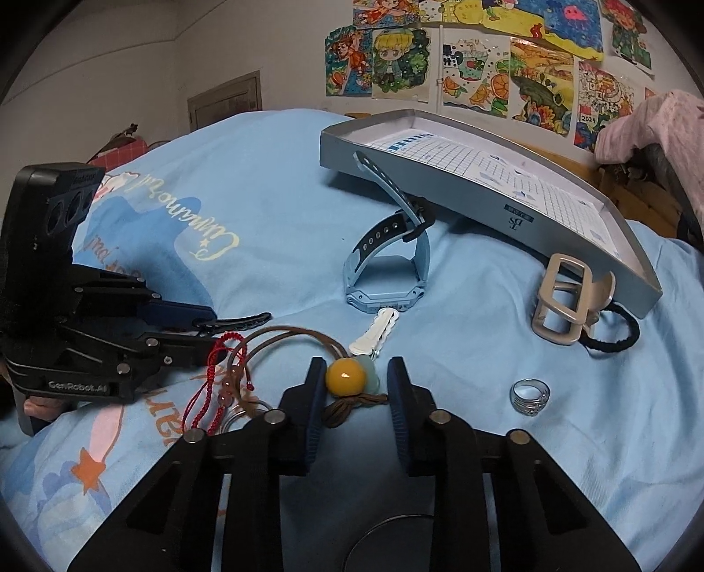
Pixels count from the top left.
Say whether the surface at [564, 218] sits closer to the lens than the surface at [180, 336] does. (Y/N)

N

Report the depth value at the surface at [181, 128].

64.7 inches

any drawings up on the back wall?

Yes, several colourful drawings are stuck on the wall.

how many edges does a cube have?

A cube has 12 edges.

depth of the buckled strap seen at [387, 273]

7.6 inches

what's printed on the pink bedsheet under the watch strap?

The sheet is blue, not pink.

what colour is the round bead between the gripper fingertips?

The round bead is yellow-orange.

Of the white wavy hair clip seen at [375, 331] and the surface at [262, 227], which one is farther from the camera?

the surface at [262, 227]

